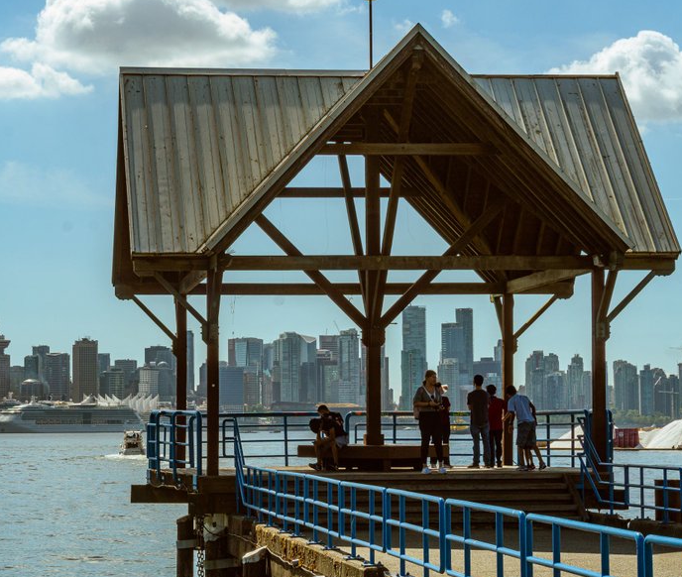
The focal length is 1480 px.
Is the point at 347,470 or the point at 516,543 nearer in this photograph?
the point at 516,543

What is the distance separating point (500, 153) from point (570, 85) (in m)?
3.41

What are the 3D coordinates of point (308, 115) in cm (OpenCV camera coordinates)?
(-51, -274, 2348)

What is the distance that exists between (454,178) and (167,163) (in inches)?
227

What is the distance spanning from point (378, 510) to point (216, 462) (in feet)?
8.27

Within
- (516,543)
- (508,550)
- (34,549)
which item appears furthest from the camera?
(34,549)

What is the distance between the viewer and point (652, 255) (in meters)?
22.8

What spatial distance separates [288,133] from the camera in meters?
23.3

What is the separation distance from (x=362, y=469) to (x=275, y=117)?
5.93 m

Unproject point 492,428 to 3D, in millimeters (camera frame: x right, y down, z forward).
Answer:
(2674, 2482, 26270)

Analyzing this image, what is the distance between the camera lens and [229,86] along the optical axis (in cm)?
2458

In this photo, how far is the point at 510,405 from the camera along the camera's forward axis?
24.3 m

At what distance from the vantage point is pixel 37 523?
256ft

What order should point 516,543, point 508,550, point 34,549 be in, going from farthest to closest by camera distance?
point 34,549 → point 516,543 → point 508,550

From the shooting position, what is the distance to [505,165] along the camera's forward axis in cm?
2313

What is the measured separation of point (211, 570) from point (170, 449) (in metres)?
2.54

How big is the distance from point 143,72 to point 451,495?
8.66 meters

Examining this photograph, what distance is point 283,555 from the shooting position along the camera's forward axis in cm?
1892

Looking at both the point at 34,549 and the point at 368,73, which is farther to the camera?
the point at 34,549

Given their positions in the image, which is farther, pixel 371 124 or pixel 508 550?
pixel 371 124

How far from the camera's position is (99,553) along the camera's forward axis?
63433mm

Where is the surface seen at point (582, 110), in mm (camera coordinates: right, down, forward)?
(4034, -2974, 24794)

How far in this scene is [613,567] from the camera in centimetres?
1659
